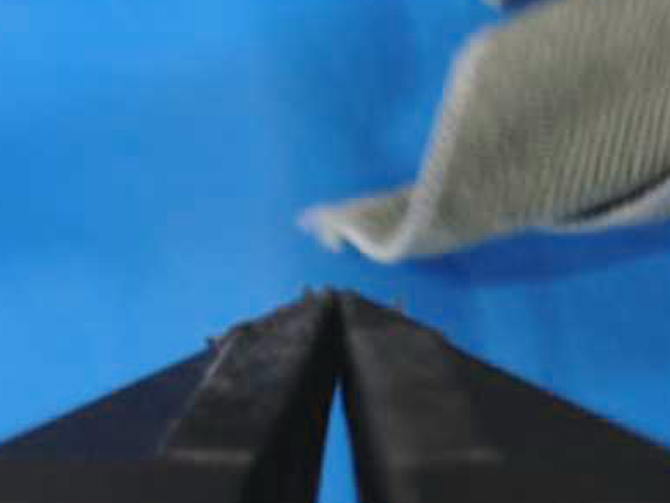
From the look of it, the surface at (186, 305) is 11.3 in from the camera.
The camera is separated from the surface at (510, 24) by 9.6 in.
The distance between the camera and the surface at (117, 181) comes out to 11.9 in.
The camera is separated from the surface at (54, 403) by 11.5 in.
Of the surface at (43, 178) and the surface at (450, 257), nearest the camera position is the surface at (450, 257).
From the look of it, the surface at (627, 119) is 9.2 in from the camera.
